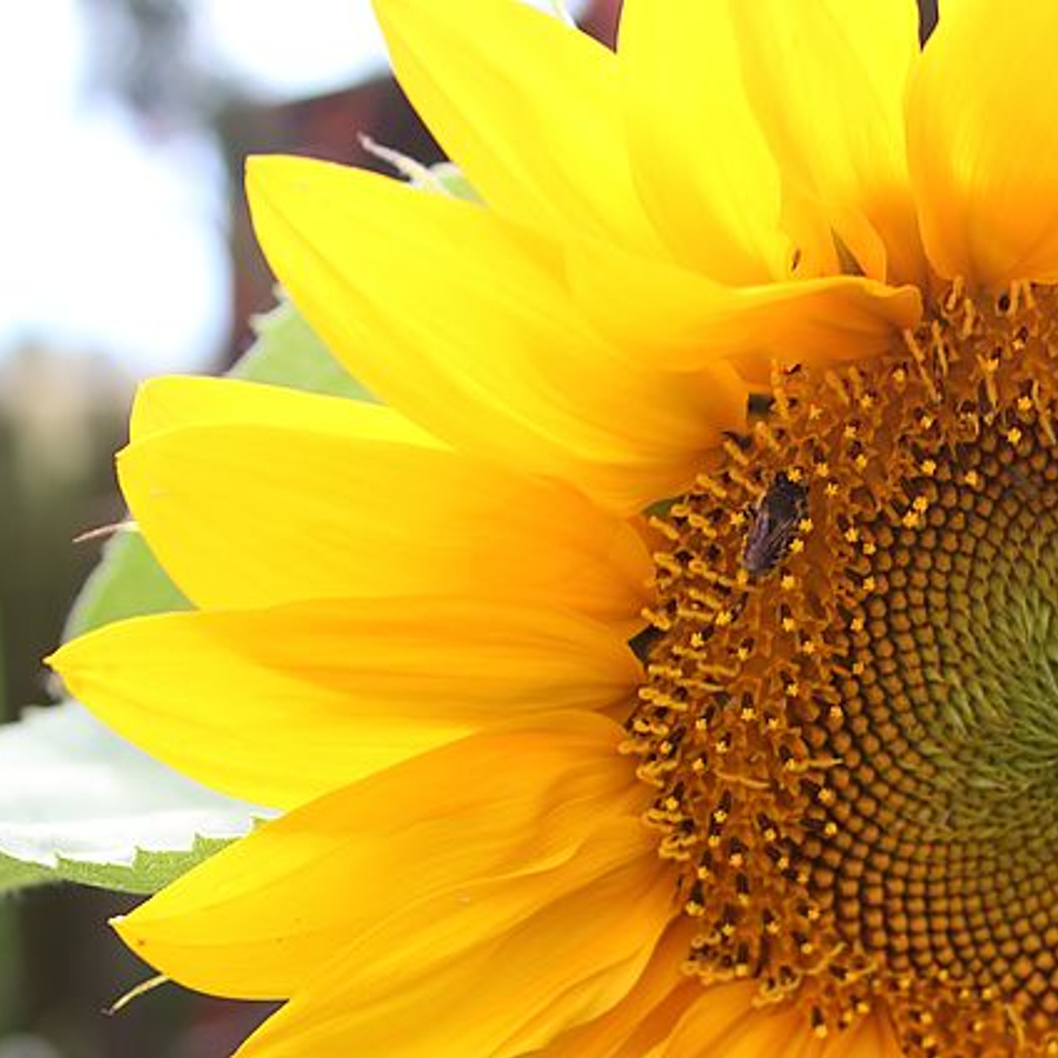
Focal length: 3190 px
From where the picture was taken, the yellow petal near (335,684) is about 356 millimeters away.
The estimated depth of the spot at pixel (1049,949) from the camera is 412 millimeters.
In the depth comparison of the spot at pixel (694,235) and the spot at pixel (722,974), the closer one is the spot at pixel (694,235).
The spot at pixel (540,672) sits 372 millimeters from the camera.
The distance from the yellow petal near (335,684) to the spot at pixel (694,235) is 65 millimeters.
